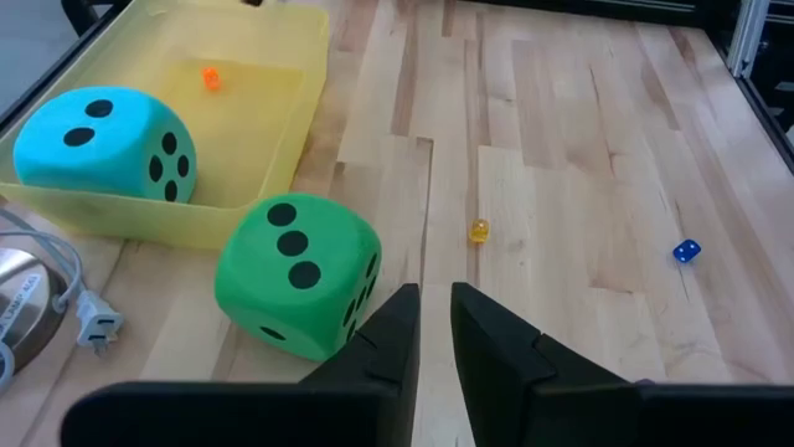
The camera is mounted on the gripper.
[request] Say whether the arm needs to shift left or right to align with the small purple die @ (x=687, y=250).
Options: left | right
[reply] right
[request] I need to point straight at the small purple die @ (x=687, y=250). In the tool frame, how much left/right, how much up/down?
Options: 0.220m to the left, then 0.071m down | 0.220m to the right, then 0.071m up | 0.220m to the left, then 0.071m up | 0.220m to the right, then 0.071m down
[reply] 0.220m to the right, then 0.071m down
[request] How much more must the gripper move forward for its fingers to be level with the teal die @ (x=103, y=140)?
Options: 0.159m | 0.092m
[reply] 0.159m
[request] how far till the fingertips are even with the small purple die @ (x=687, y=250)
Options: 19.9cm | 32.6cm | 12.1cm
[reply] 19.9cm
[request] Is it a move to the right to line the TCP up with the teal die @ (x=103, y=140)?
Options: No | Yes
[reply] No
